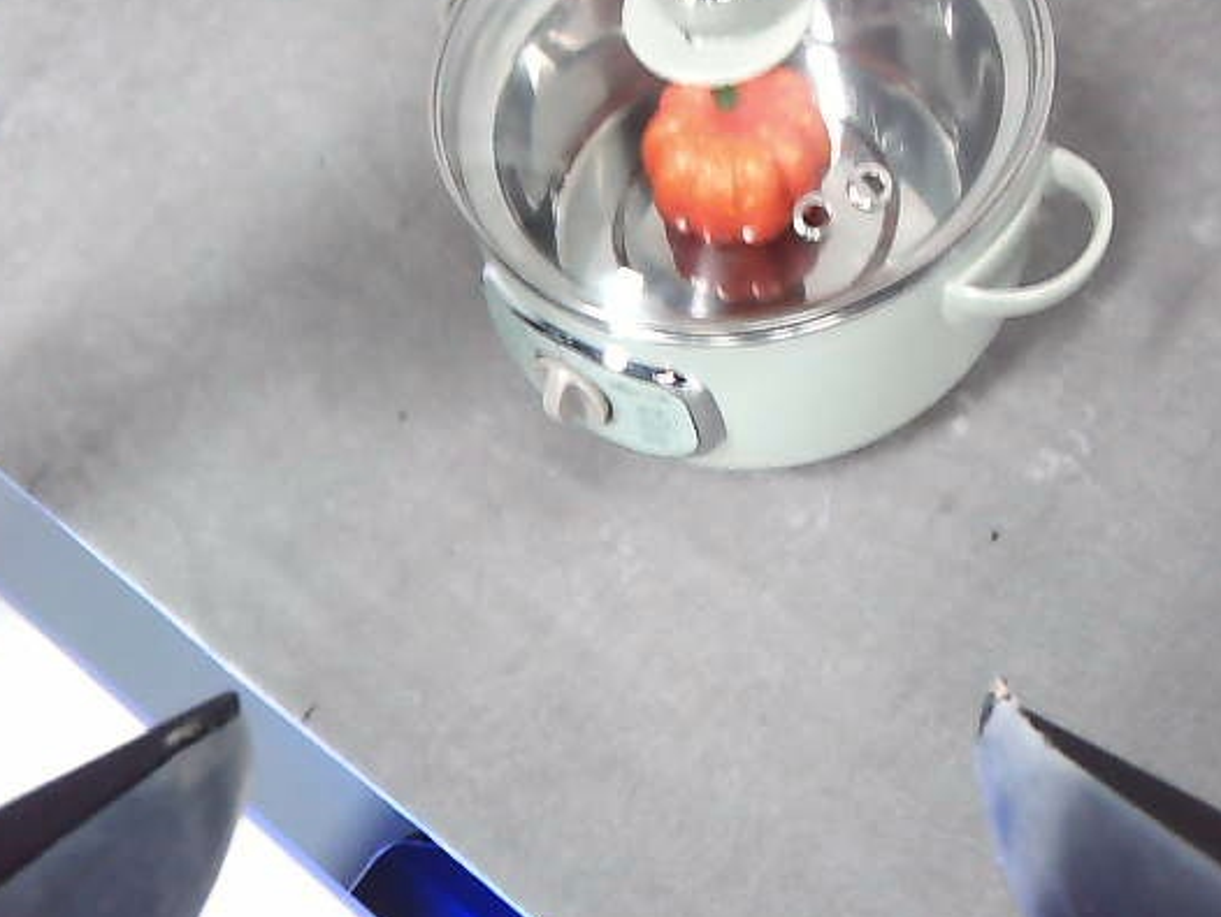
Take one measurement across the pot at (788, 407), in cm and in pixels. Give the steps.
True size ≈ 24.5 cm
Opposite edges: (463, 218), (1115, 218)
Apparent size = 1115 − 463 = 652 px
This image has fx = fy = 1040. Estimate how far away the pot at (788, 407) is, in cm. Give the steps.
Distance from the camera = focal length × true size ÷ apparent size = 1040 × 24.5 ÷ 652 = 39.1 cm
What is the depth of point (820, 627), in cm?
47.0
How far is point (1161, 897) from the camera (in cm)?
9.6
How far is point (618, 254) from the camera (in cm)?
52.8
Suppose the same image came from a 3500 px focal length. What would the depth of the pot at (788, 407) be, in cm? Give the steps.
Distance from the camera = focal length × true size ÷ apparent size = 3500 × 24.5 ÷ 652 = 131.5 cm
